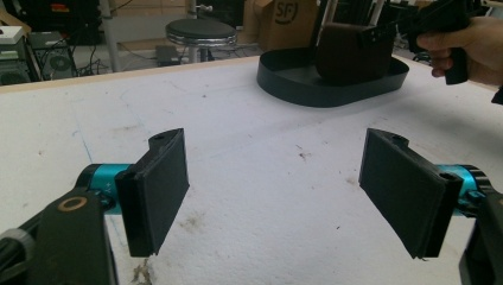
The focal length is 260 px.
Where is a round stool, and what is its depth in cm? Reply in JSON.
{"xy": [196, 32], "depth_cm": 106.3}
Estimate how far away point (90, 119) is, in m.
0.27
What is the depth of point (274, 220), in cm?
18.8
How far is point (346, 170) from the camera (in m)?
0.24
